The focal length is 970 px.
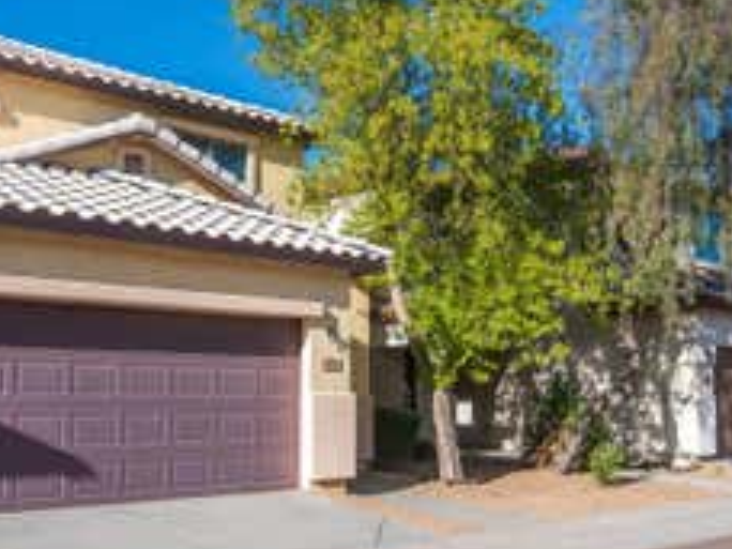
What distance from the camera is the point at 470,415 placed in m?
22.9

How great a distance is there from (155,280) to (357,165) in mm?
4048

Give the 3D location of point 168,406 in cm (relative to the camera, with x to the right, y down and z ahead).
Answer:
(-259, 175, 1263)

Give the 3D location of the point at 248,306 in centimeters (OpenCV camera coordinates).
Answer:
(-162, 47, 1342)

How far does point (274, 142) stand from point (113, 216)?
9.54 meters

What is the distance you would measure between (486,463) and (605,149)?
22.3 feet

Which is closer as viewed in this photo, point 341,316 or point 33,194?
point 33,194

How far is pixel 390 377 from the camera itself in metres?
23.2

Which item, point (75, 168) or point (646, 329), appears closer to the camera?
point (75, 168)

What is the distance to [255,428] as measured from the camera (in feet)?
44.3

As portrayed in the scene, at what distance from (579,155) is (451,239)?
3461mm

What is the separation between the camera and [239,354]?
1349 centimetres

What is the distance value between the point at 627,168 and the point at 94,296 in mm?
10082

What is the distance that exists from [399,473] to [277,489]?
15.3ft

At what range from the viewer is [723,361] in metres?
21.4

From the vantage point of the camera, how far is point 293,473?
13.8 m

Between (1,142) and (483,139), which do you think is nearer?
(483,139)

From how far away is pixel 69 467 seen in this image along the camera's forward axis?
11541mm

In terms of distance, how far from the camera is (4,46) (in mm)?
17873

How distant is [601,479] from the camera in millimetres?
16569

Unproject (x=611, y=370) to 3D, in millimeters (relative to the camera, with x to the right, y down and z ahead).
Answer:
(5335, 2115, 20842)

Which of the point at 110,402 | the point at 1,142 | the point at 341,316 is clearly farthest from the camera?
the point at 1,142

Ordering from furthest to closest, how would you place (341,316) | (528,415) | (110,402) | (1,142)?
(528,415), (1,142), (341,316), (110,402)
